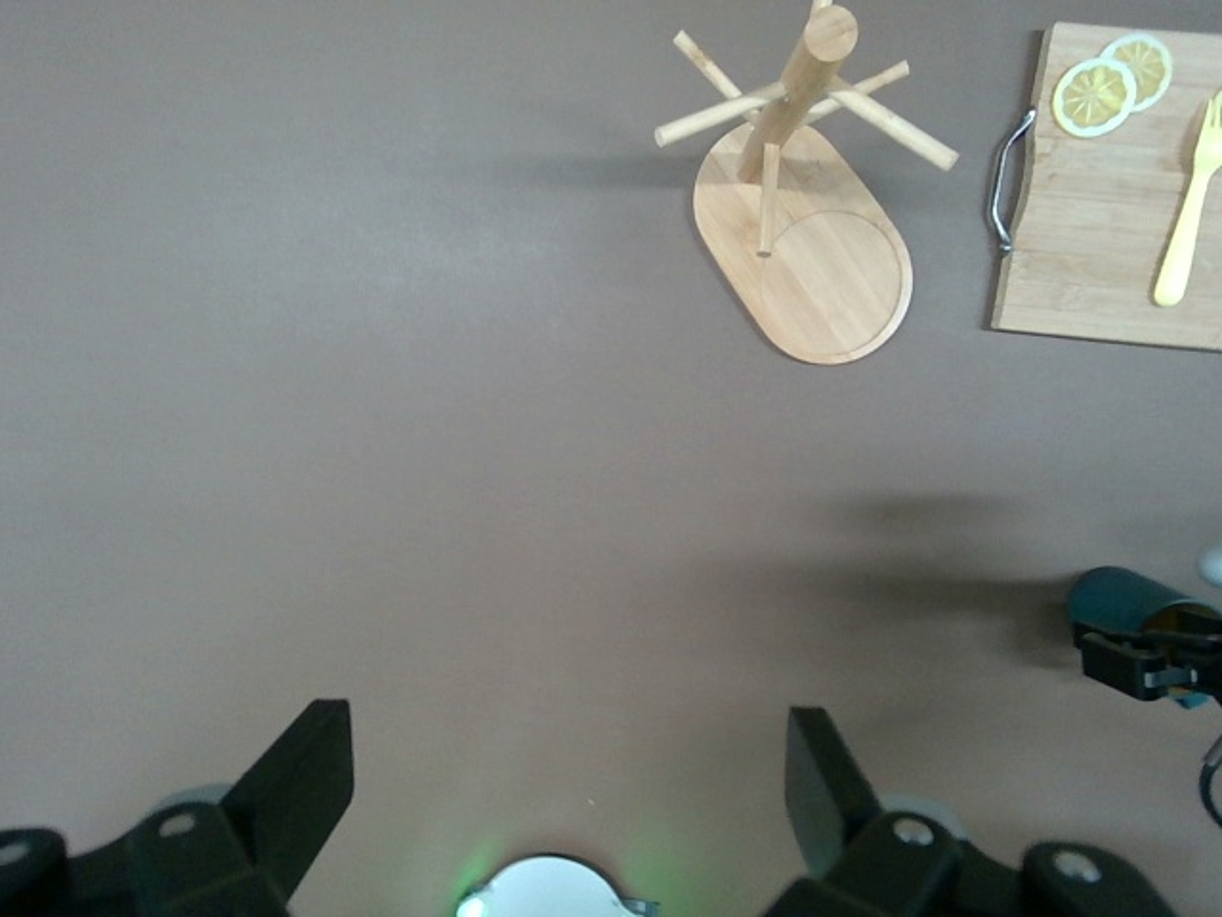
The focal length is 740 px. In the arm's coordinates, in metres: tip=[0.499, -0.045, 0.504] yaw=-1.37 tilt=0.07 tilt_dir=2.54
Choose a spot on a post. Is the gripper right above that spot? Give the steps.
Post: at (829, 37)
Where the gripper would land: (633, 459)
Error right in the picture: about 0.102 m
Error up in the picture: about 0.231 m
Picture right, in the arm's axes = (cos(yaw), sin(yaw)) = (cos(-1.37), sin(-1.37)) = (0.199, -0.980)
Picture up, in the arm's axes = (-sin(yaw), cos(yaw)) = (0.980, 0.199)
Move = error right * picture right + error up * picture up = 0.102 * (0.199, -0.980) + 0.231 * (0.980, 0.199) = (0.247, -0.054) m
Target = tip + move = (0.499, -0.045) + (0.247, -0.054) = (0.746, -0.099) m
Distance to move = sqrt(0.247^2 + (-0.054)^2) = 0.253 m
Lined up (within 0.02 m)? 0.253 >= 0.02, so no
